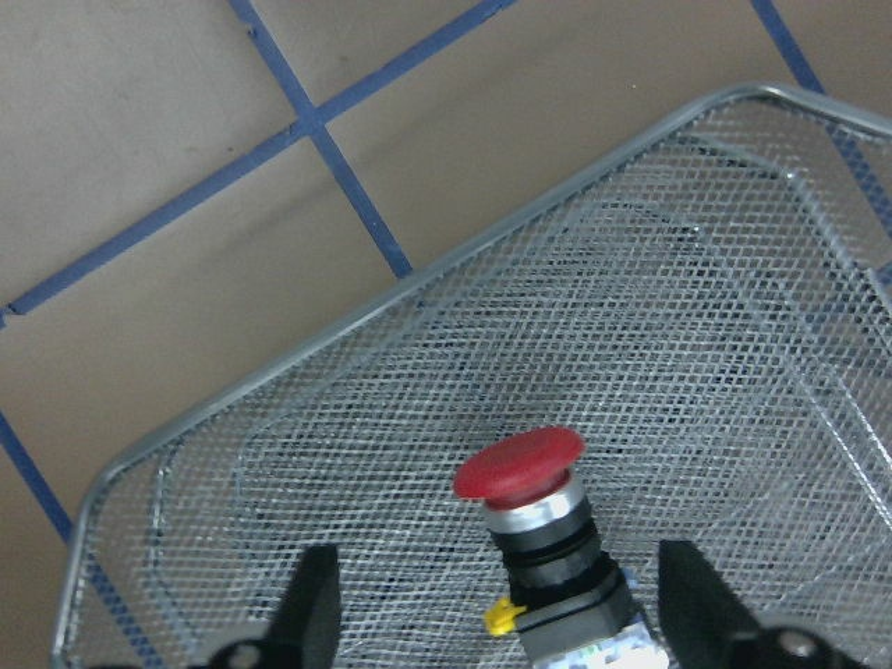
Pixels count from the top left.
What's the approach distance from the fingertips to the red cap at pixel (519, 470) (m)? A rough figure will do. 0.08
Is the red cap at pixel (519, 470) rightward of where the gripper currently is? yes
